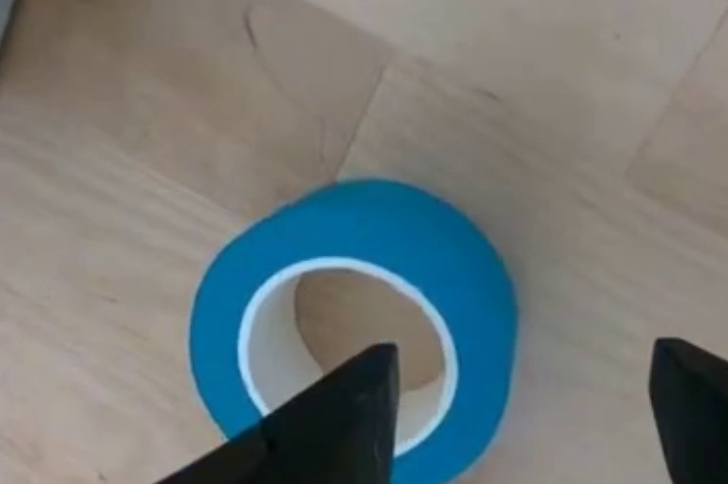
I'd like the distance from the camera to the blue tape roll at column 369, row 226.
~0.124 meters
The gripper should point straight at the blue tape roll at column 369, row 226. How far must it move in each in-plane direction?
left by 0.027 meters, then up by 0.017 meters
